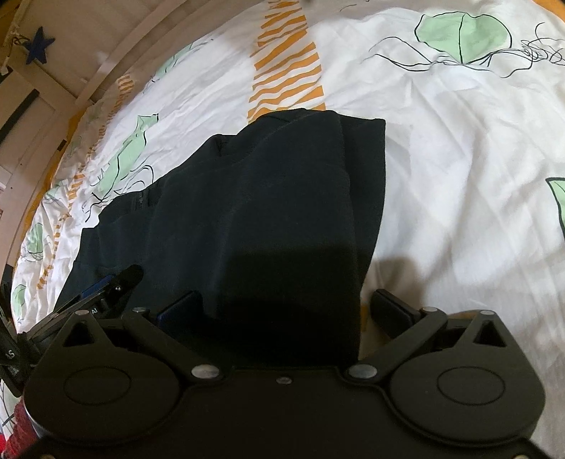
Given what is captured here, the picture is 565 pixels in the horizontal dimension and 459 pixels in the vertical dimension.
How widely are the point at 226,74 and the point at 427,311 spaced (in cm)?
43.5

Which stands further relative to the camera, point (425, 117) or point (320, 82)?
point (320, 82)

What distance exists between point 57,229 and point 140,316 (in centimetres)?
87.9

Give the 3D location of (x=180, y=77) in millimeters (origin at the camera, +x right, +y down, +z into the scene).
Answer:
(-245, -362, 528)

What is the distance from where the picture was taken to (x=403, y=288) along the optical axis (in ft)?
0.366

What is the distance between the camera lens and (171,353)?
0.201ft

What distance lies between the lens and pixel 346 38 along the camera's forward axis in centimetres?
23.1

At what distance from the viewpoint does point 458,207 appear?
0.362 feet

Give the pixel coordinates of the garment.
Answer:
(282, 212)

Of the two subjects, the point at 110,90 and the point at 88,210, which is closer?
the point at 88,210

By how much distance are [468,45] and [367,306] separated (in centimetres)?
23.2

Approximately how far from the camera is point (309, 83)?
23.6 centimetres

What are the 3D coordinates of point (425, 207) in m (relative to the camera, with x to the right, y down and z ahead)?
(0.072, -0.011, 0.120)

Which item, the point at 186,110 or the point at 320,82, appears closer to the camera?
the point at 320,82

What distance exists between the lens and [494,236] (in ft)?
0.305

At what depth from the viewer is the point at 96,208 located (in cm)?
43.3

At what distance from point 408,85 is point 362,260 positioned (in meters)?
0.137

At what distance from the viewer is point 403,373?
0.051m
